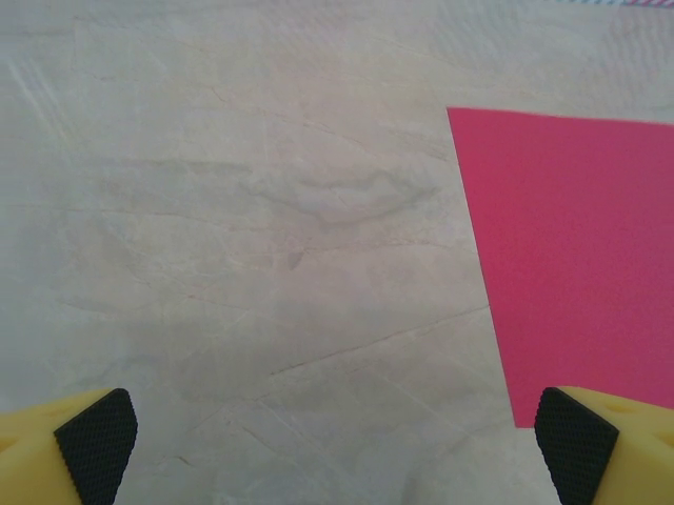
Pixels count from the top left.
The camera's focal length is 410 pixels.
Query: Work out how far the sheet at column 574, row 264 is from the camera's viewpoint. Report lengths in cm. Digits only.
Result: 19.5
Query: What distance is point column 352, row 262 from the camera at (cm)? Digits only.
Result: 18.7
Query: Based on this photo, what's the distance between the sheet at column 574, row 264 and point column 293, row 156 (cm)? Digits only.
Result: 15.1
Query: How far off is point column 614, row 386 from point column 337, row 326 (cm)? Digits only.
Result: 11.2
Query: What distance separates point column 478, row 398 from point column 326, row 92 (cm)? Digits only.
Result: 19.6
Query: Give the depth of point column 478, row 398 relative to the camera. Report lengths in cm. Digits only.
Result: 15.6
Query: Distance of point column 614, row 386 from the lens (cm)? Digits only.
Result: 16.2
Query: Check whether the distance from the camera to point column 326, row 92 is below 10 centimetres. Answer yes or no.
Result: No.
